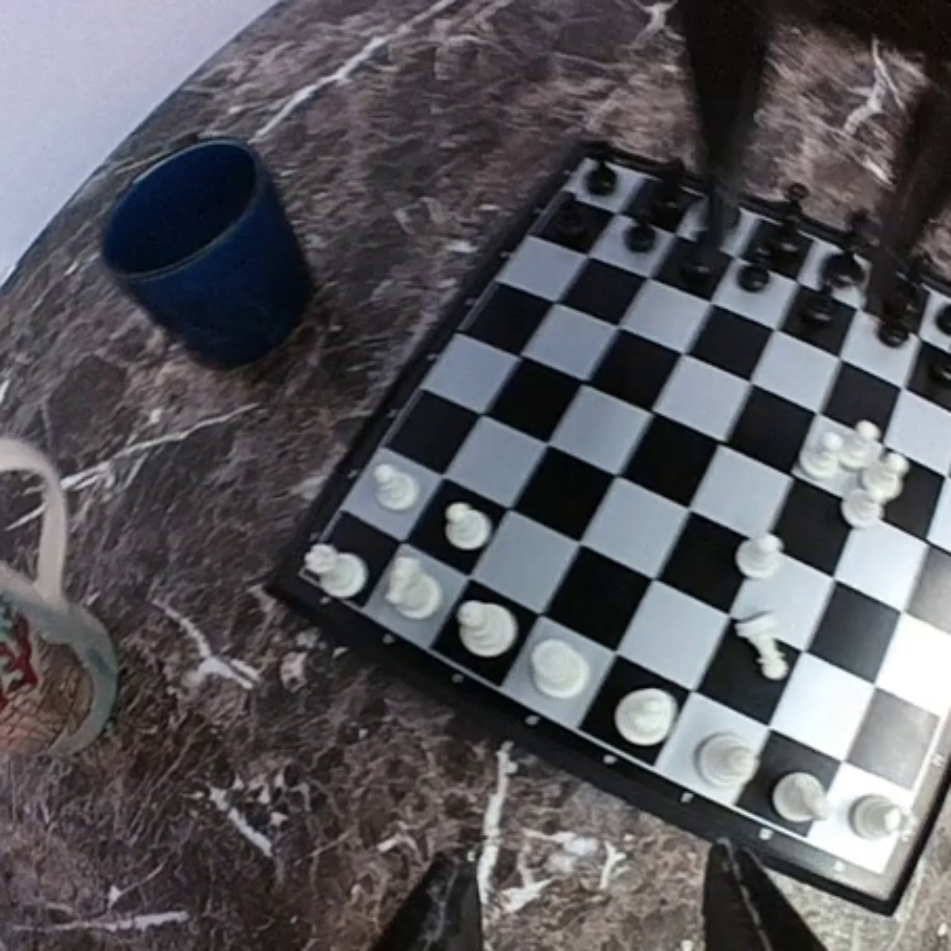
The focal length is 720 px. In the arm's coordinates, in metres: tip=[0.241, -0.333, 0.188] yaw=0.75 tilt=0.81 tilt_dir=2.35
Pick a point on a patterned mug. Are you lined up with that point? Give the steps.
Patterned mug: at (5, 628)
Going straight down, the gripper lands at: (605, 825)
Offset right in the picture: about -0.218 m
Offset up in the picture: about 0.054 m
Picture right, in the arm's axes = (cos(yaw), sin(yaw)) = (cos(0.75), sin(0.75)) = (0.732, 0.682)
Picture up, in the arm's axes = (-sin(yaw), cos(yaw)) = (-0.682, 0.732)
Move = offset right * picture right + offset up * picture up = -0.218 * (0.732, 0.682) + 0.054 * (-0.682, 0.732) = (-0.196, -0.109) m
Goal = tip + move = (0.241, -0.333) + (-0.196, -0.109) = (0.045, -0.442) m
Distance to move = sqrt((-0.196)^2 + (-0.109)^2) = 0.224 m
Lined up (within 0.02 m)? 0.224 >= 0.02, so no
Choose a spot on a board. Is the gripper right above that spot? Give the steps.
Board: at (639, 418)
Going straight down, the gripper lands at: (605, 825)
Offset right in the picture: about 0.018 m
Offset up in the picture: about 0.160 m
Picture right, in the arm's axes = (cos(yaw), sin(yaw)) = (cos(0.75), sin(0.75)) = (0.732, 0.682)
Picture up, in the arm's axes = (-sin(yaw), cos(yaw)) = (-0.682, 0.732)
Move = offset right * picture right + offset up * picture up = 0.018 * (0.732, 0.682) + 0.160 * (-0.682, 0.732) = (-0.096, 0.129) m
Goal = tip + move = (0.241, -0.333) + (-0.096, 0.129) = (0.145, -0.204) m
Distance to move = sqrt((-0.096)^2 + 0.129^2) = 0.161 m
Lined up (within 0.02 m)? 0.161 >= 0.02, so no
